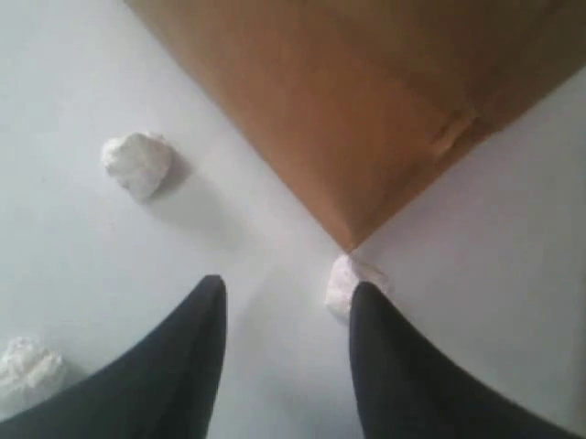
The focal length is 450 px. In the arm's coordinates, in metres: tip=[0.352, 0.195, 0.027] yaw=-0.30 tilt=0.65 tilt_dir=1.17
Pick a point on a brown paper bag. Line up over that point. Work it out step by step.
Brown paper bag: pixel (304, 96)
Going straight down, the gripper lands at: (283, 322)
Error right in the image ≈ -0.001 m
Error up in the image ≈ 0.049 m
Image right, in the arm's axes = (cos(yaw), sin(yaw)) = (cos(-0.30), sin(-0.30)) = (0.955, -0.296)
Image up, in the arm's axes = (-sin(yaw), cos(yaw)) = (0.296, 0.955)
Move = error right × image right + error up × image up = -0.001 × (0.955, -0.296) + 0.049 × (0.296, 0.955) = (0.014, 0.047) m
New position = tip + move = (0.352, 0.195) + (0.014, 0.047) = (0.366, 0.242) m
Distance to move = √(0.014² + 0.047²) = 0.049 m
Lined up before moving (within 0.02 m)? 0.049 ≥ 0.02, so no
